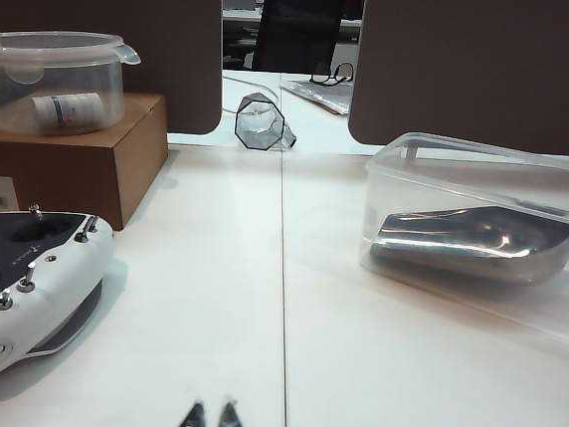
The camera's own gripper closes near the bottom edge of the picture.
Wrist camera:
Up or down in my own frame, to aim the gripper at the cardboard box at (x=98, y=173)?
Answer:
down
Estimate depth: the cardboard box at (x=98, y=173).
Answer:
approximately 453 millimetres
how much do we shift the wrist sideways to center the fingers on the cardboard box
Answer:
154 millimetres left
